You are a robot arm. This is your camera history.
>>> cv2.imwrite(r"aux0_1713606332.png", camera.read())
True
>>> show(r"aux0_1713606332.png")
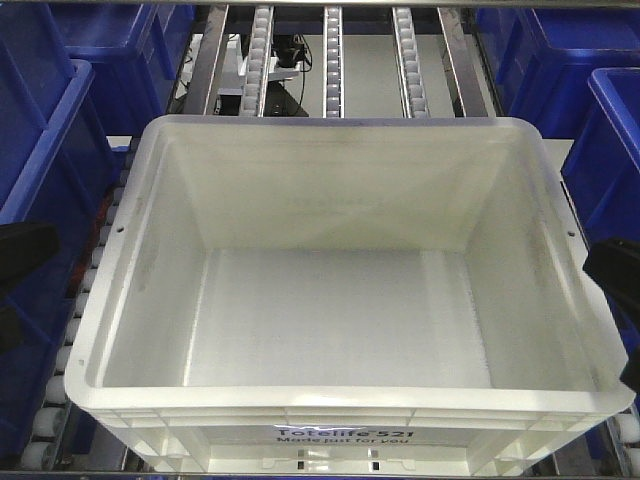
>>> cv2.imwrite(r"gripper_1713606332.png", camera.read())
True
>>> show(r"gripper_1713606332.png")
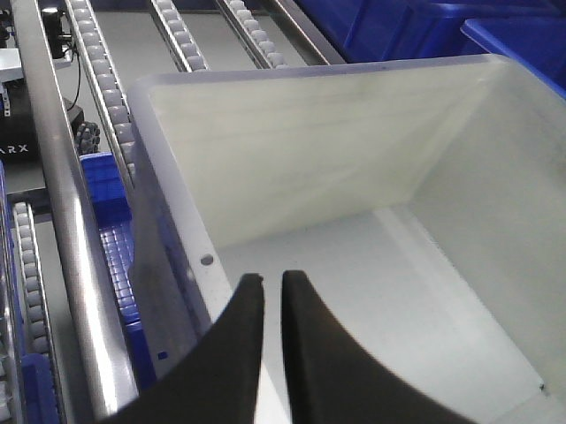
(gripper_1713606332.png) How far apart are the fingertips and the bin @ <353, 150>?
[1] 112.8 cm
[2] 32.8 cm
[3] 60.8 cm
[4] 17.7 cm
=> [2]
